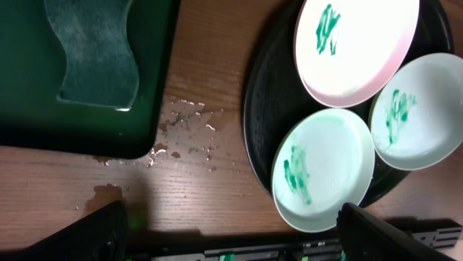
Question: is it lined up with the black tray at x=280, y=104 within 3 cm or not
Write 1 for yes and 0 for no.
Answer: 0

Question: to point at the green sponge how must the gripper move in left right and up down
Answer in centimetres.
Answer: 12.9 cm left, 6.8 cm up

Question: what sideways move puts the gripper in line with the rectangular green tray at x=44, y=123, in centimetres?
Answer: 19.6 cm left

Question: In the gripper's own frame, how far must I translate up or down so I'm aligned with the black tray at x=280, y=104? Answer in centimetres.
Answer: 3.4 cm down

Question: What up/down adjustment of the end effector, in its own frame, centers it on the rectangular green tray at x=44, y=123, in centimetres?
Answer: 2.8 cm down

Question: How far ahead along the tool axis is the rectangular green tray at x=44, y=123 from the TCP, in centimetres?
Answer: about 15.0 cm

